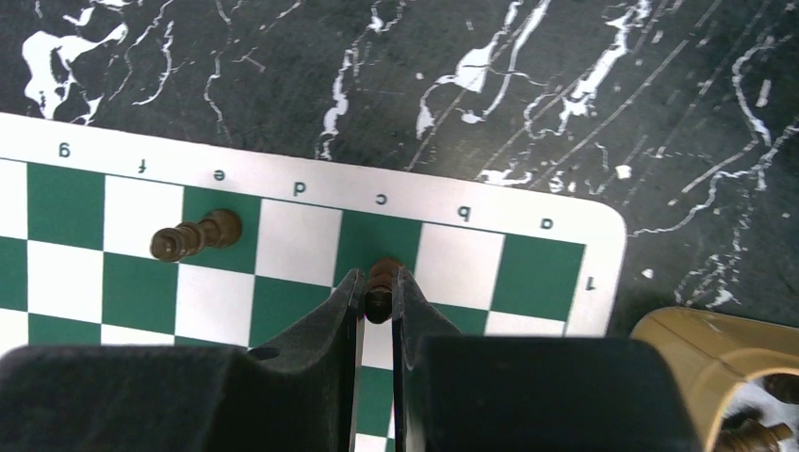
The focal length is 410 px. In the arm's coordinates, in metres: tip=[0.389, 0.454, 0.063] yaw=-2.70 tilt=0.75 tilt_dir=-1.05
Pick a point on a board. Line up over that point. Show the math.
Board: pixel (512, 253)
Spot straight below the gripper: (387, 258)
Offset right in the picture: about 0.056 m
Offset up in the picture: about 0.002 m
Picture right, in the arm's axes = (cos(yaw), sin(yaw)) = (cos(-2.70), sin(-2.70)) = (-0.904, -0.427)
Picture up, in the arm's axes = (-sin(yaw), cos(yaw)) = (0.427, -0.904)
Move = offset right * picture right + offset up * picture up = 0.056 * (-0.904, -0.427) + 0.002 * (0.427, -0.904) = (-0.050, -0.026) m
Goal = tip + move = (0.389, 0.454) + (-0.050, -0.026) = (0.339, 0.428) m
Distance to move = sqrt((-0.050)^2 + (-0.026)^2) = 0.056 m
Lined up already (within 0.02 m)? 0.056 >= 0.02, so no
